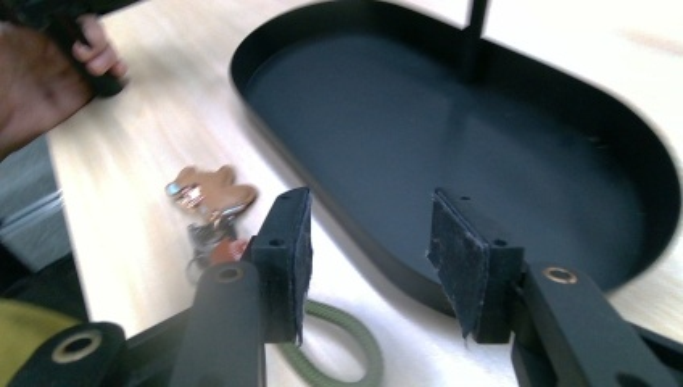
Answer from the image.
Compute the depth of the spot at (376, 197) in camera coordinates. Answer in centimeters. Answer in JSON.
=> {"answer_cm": 20.2}
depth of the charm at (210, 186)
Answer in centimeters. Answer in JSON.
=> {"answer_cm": 22.2}
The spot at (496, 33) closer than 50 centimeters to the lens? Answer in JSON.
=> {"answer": true}
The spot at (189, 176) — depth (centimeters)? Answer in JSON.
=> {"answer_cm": 23.0}
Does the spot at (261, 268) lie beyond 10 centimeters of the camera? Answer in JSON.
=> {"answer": false}
